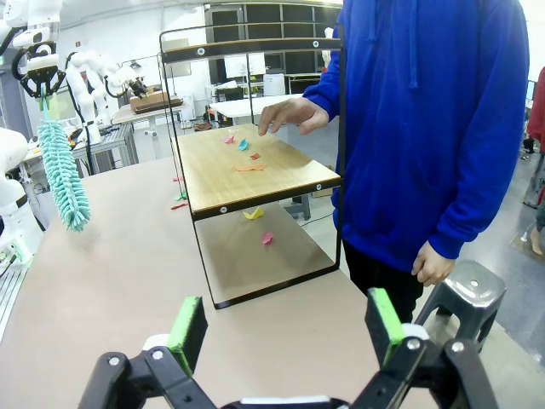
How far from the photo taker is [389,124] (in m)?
0.474

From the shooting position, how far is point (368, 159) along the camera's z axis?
1.828ft

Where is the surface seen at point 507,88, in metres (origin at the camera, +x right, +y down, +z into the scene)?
(0.325, -0.169, 0.311)

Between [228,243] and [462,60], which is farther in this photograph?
[228,243]

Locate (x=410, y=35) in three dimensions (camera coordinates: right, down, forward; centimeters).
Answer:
(20.4, -25.8, 36.9)

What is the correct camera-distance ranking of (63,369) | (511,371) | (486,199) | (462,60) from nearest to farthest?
1. (63,369)
2. (462,60)
3. (486,199)
4. (511,371)

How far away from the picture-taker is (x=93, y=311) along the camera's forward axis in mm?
424

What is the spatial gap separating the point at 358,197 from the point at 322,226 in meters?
1.661

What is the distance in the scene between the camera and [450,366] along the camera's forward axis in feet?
0.258

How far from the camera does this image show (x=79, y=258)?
0.552 m

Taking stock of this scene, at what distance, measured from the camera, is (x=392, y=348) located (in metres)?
0.097

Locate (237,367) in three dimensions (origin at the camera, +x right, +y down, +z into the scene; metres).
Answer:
(-0.043, 0.192, 0.340)

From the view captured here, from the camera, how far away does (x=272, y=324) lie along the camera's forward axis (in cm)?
40.0

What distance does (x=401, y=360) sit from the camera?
85 mm

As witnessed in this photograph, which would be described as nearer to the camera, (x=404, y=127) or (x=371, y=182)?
(x=404, y=127)

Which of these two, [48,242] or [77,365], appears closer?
[77,365]

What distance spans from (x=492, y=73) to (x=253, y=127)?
52.2 cm

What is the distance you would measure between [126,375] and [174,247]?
513mm

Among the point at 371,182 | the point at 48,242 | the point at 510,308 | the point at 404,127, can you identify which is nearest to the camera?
the point at 404,127

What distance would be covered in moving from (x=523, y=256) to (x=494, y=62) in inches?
75.51

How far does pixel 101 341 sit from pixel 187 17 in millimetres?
6861

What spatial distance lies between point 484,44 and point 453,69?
0.067 meters

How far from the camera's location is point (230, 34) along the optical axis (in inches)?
244.02
